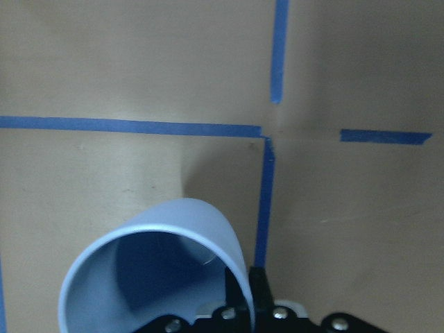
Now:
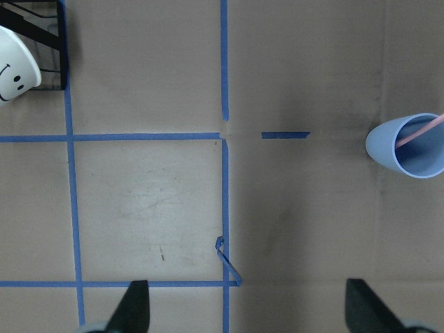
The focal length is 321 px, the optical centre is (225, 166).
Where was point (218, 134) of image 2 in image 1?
[258, 130]
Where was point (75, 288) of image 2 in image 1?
out of view
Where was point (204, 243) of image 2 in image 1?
hidden
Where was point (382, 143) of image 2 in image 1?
out of view
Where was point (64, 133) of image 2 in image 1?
out of view
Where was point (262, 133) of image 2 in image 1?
[342, 131]
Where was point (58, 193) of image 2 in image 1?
out of view
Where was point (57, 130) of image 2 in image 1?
out of view
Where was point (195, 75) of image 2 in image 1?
[222, 11]
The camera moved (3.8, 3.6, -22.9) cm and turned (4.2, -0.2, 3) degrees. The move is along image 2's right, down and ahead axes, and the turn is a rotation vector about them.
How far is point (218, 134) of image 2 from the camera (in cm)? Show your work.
In image 1: (258, 130)
Lens distortion: small
With the camera's turn undone = (258, 130) rotated by (-4.2, 0.2, -3) degrees = (258, 152)
Parallax in x = 258 − 218 = 40 px
Pixels from centre = 258 − 225 = 33 px
Depth = (focal length × move right − pixels from centre × move ahead) ÷ parallax = (321 × 3.8 − 33 × (-22.9)) ÷ 40 = (1219.8 − (-755.7)) ÷ 40 = 1975.5 ÷ 40 = 49.4 cm
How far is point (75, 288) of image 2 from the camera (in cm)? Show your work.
In image 1: out of view, so can't triangulate
Estimated depth ≈ 52.4 cm
